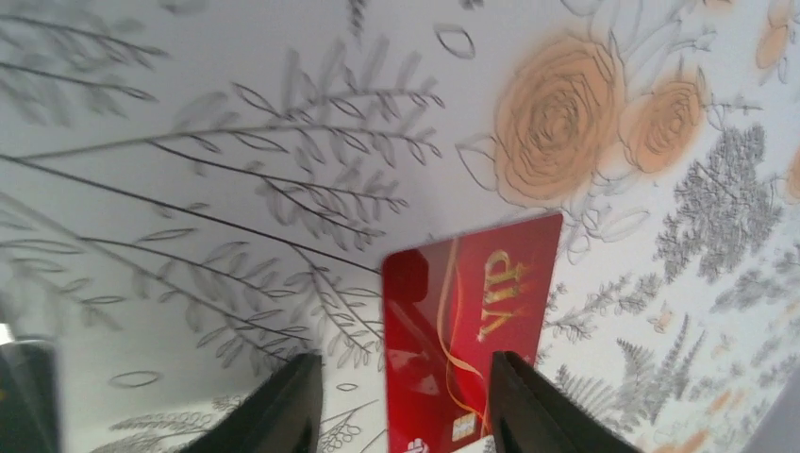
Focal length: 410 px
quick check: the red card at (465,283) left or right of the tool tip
right
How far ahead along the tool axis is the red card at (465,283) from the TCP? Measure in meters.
0.019
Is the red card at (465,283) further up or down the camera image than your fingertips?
up
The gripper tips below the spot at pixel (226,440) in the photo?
no
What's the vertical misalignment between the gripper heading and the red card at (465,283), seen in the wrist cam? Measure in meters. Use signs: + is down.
-0.013
